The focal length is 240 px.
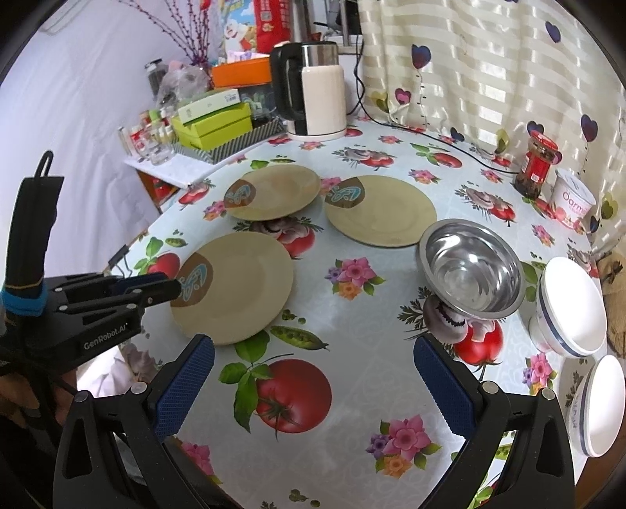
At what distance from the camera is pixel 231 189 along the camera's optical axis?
0.359 m

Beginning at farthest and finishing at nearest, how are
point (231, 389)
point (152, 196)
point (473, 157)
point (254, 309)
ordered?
point (152, 196), point (473, 157), point (254, 309), point (231, 389)

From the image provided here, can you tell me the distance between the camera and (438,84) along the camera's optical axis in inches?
14.62

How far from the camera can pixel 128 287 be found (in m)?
0.145

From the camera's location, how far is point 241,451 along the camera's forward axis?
0.499 feet

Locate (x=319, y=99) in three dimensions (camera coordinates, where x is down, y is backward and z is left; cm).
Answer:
(-34.7, -41.5, -1.6)

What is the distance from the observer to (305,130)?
470 millimetres

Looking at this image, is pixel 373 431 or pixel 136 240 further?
pixel 136 240

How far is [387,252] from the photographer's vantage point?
0.270m

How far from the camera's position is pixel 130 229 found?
924 millimetres

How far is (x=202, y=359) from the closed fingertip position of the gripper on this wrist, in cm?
6.2

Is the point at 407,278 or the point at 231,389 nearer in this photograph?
the point at 231,389

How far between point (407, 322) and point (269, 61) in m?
0.470

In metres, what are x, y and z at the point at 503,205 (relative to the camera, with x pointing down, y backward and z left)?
(-0.105, -0.312, -0.332)

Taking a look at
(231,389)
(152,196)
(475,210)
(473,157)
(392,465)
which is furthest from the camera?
(152,196)

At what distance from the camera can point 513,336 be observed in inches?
7.12

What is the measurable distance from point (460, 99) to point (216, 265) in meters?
0.598

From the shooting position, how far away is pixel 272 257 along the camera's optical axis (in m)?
0.268

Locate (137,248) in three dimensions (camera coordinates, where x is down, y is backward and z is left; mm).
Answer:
(-30, -332, 297)

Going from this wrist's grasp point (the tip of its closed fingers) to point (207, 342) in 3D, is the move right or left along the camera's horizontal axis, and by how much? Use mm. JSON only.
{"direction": "left", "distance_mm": 49}

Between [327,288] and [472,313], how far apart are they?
0.145m

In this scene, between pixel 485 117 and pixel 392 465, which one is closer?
pixel 392 465

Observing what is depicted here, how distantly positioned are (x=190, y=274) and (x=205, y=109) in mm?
407

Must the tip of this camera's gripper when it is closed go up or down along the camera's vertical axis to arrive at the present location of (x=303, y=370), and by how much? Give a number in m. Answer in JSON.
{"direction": "down", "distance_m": 0.055}

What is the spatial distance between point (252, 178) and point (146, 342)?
297mm

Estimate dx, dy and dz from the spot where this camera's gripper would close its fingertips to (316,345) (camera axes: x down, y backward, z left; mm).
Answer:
(36, -81, -3)

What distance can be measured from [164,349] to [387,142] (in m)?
0.555
